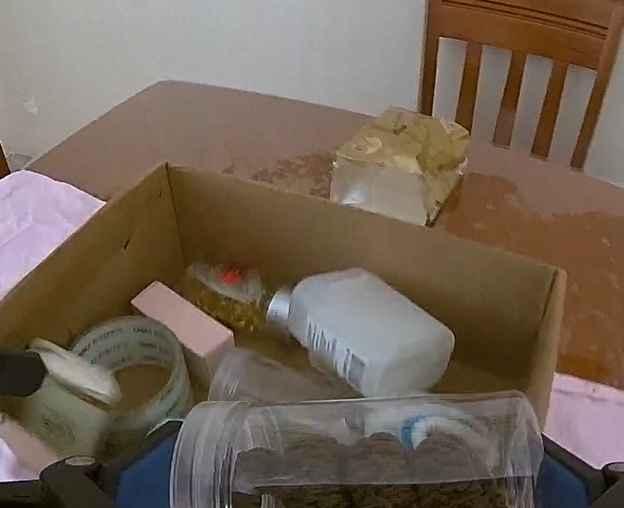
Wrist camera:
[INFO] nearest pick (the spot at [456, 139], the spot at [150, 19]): the spot at [456, 139]
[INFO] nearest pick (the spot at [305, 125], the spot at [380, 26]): the spot at [305, 125]
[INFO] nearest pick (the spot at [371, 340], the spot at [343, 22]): the spot at [371, 340]
